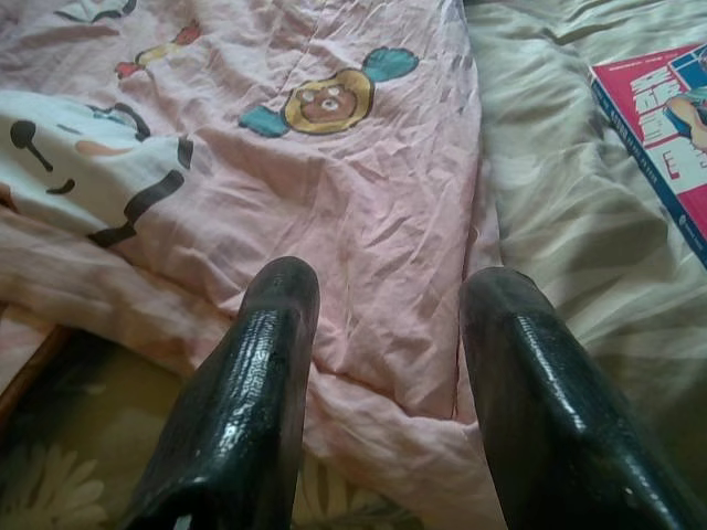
**Which object, point x=546, y=24 or point x=571, y=301, has more distance to the camera?**
point x=546, y=24

**Could you estimate how far point x=308, y=149 is from the camera, in cm? Digits only.**
30.6

**Find the depth of point x=660, y=357. [cm] Digits only.**
21.4

